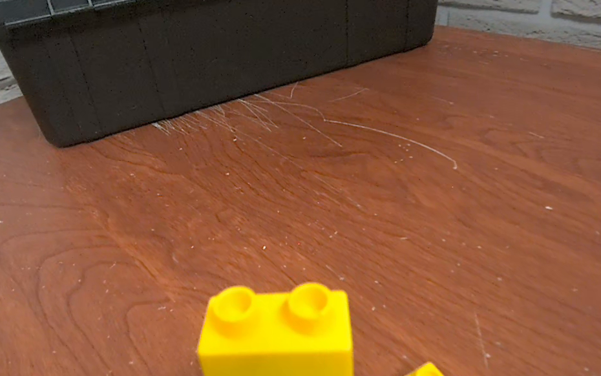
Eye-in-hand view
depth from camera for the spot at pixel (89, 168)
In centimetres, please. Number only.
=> 32.9
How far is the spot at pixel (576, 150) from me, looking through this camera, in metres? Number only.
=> 0.292
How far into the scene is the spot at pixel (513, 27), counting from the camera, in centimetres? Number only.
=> 53.1
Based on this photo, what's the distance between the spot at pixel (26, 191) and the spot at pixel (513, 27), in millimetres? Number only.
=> 537
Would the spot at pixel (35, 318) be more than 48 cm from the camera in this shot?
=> no
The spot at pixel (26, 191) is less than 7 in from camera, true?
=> no
